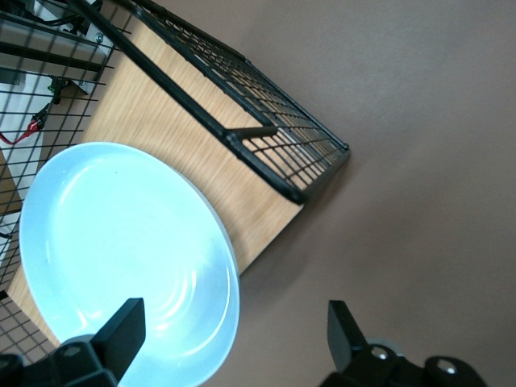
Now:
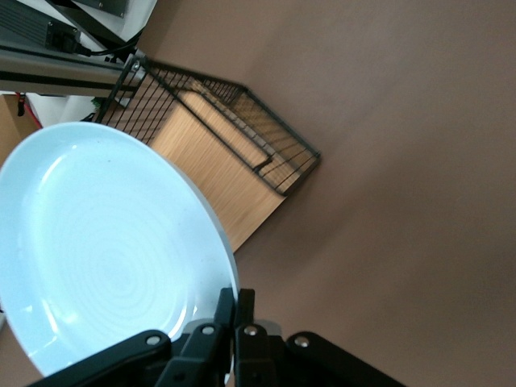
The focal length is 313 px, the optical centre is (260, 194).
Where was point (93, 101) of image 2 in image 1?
[49, 87]
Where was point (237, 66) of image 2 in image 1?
[231, 29]
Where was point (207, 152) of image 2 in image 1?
[169, 135]
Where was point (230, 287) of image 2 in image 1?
on the gripper
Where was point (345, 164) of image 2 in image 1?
[386, 160]
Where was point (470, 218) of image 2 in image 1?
out of view
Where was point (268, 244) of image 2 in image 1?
[278, 273]
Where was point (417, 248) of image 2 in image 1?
[498, 283]
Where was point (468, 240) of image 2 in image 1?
out of view
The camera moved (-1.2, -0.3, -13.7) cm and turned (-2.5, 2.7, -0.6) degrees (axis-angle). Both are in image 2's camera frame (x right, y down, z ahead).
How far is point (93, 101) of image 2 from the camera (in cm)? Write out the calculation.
Same point in image 1: (49, 87)
Lens distortion: small
Corrected for the turn = (49, 87) rotated by (2.5, -2.7, 0.6) degrees = (24, 65)
Shift in x = 24 − 93 = -69 px
Pixels from centre = 24 − 260 = -236 px
Depth = (focal length × move right − pixels from centre × move ahead) ÷ shift = (313 × (-1.2) − (-236) × (-13.7)) ÷ (-69) = (-375.6 − 3233.2) ÷ (-69) = -3608.8 ÷ (-69) = 52.3 cm
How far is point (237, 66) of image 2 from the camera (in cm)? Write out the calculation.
Same point in image 1: (231, 29)
Lens distortion: small
Corrected for the turn = (231, 29) rotated by (2.5, -2.7, 0.6) degrees = (217, 10)
Shift in y = 10 − 66 = -56 px
Pixels from centre = 10 − 194 = -184 px
Depth = (focal length × move down − pixels from centre × move ahead) ÷ shift = (313 × (-0.3) − (-184) × (-13.7)) ÷ (-56) = (-93.9 − 2520.8) ÷ (-56) = -2614.7 ÷ (-56) = 46.7 cm
